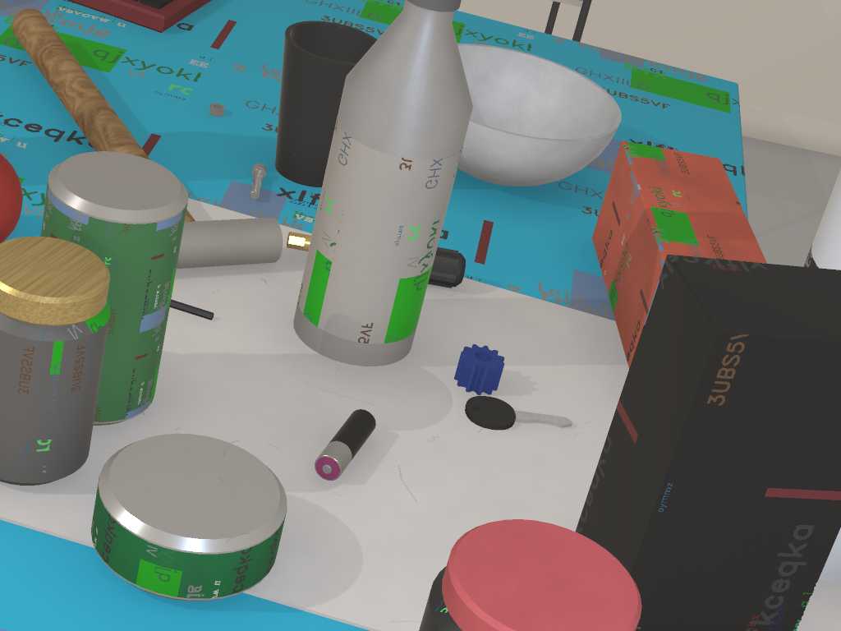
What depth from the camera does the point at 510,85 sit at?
1.281m

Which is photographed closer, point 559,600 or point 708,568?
point 559,600

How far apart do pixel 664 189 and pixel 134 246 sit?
15.33 inches

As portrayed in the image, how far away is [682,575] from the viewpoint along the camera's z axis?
783 mm

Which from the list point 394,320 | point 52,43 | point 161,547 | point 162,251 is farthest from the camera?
point 52,43

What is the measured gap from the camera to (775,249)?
3.194 meters

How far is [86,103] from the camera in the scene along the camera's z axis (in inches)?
44.17

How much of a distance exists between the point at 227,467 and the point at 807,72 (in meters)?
2.940

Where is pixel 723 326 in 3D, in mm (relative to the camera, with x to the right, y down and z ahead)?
(124, 5, 717)

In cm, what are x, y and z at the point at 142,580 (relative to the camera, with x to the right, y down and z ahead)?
(-12.1, 11.5, 76.5)

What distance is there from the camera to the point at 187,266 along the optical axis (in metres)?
1.011

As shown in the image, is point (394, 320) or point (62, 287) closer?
point (62, 287)

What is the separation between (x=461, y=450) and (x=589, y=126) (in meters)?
0.401

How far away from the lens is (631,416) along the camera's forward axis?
0.788 meters

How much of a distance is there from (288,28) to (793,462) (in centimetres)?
50.2

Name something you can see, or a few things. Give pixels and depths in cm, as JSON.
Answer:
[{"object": "gear", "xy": [479, 370], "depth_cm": 96.6}, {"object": "key", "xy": [505, 414], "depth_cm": 95.4}]

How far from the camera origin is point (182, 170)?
1127mm

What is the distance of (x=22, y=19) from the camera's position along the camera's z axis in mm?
1215
